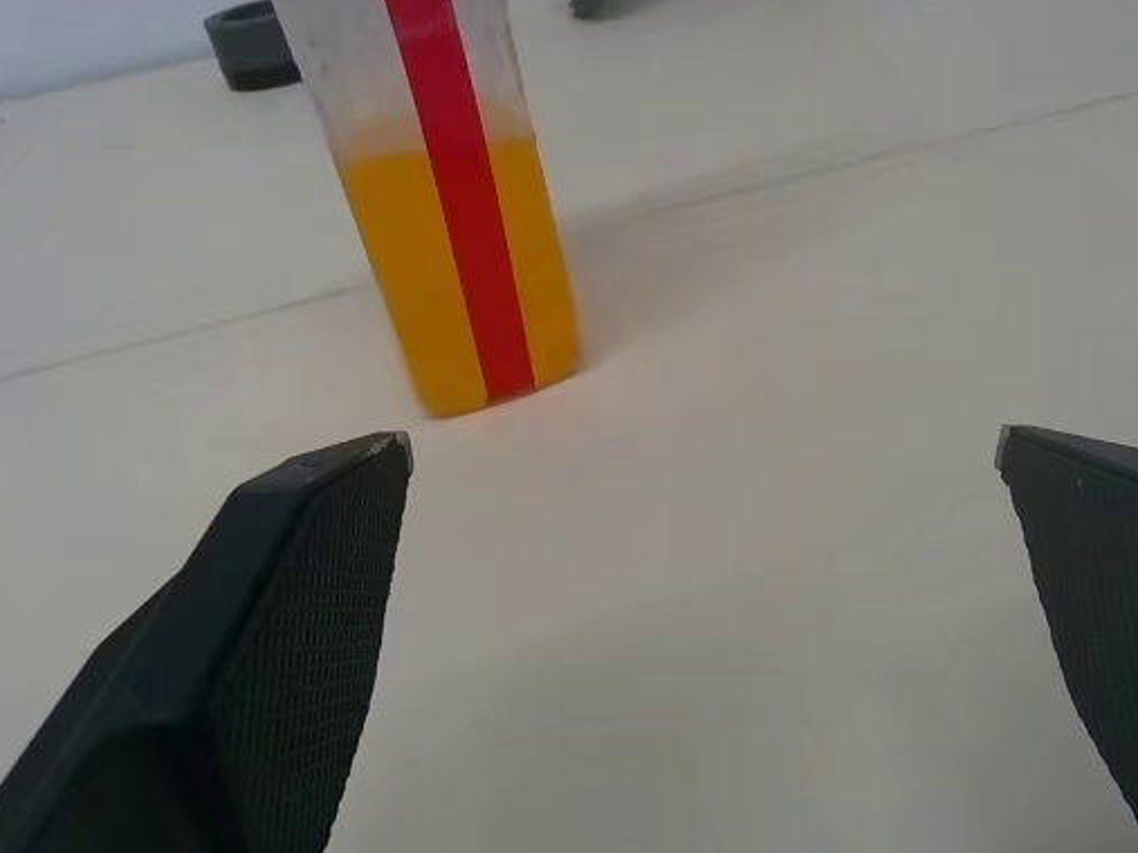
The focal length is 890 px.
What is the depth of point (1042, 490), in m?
0.093
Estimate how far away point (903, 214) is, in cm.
25.0
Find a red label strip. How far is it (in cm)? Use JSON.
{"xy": [485, 250], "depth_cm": 19.1}
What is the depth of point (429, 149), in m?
0.177
